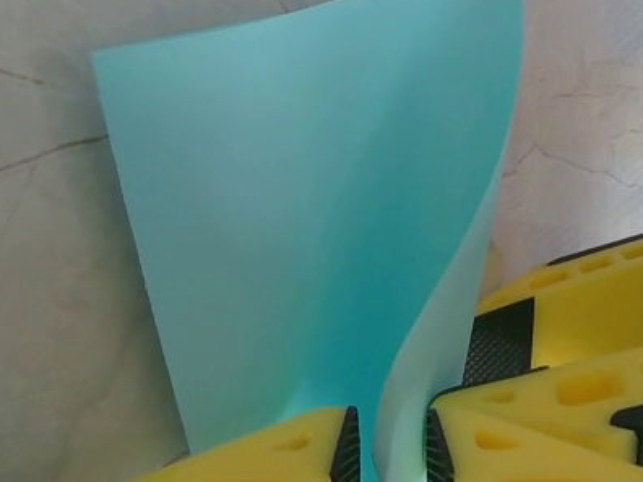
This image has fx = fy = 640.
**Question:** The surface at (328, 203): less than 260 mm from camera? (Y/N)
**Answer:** Y

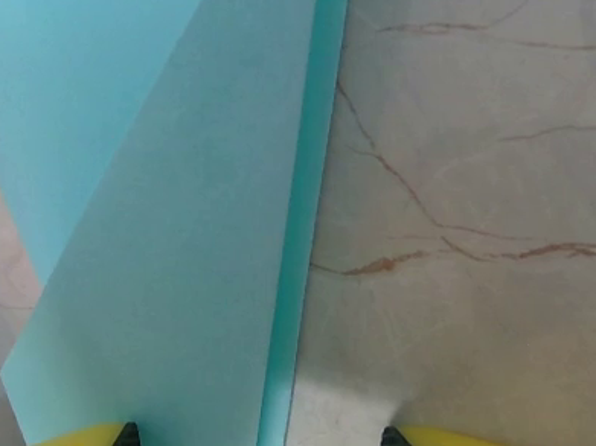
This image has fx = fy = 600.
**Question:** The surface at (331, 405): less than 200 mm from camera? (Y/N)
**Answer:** Y

